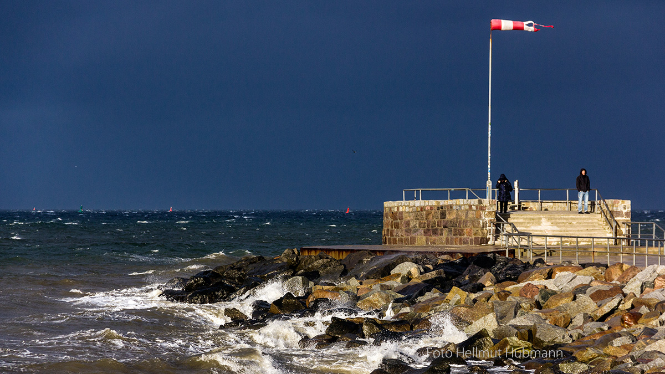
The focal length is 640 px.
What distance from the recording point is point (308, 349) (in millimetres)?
10070

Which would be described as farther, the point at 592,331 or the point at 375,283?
the point at 375,283

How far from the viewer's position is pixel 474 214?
19219 mm

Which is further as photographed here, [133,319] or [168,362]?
[133,319]

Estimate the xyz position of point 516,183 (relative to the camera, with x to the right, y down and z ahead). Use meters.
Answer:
(6.25, -0.13, 21.75)

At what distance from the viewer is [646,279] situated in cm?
1063

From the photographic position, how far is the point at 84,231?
53.1 m

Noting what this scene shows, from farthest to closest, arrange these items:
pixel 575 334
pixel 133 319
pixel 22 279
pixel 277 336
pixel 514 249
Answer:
pixel 22 279 → pixel 514 249 → pixel 133 319 → pixel 277 336 → pixel 575 334

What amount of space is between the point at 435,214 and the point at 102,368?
1289cm

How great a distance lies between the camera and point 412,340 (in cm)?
980

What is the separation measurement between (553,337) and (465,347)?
1.28 meters

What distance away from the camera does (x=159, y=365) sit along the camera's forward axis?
9.52 metres

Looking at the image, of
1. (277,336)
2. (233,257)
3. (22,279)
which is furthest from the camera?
(233,257)

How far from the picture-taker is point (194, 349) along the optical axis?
1067 centimetres

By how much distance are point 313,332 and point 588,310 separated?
451 centimetres

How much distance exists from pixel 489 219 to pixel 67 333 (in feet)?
39.5

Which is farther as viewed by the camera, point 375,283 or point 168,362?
point 375,283

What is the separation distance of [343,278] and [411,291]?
3.26 meters

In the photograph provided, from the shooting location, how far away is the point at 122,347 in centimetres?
1066

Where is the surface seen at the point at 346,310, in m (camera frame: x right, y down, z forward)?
(0.27, 2.38, 12.30)

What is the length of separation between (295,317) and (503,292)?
156 inches

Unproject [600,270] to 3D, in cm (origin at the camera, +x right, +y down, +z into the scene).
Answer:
(525, 162, 1249)

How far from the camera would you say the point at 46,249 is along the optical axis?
110 ft
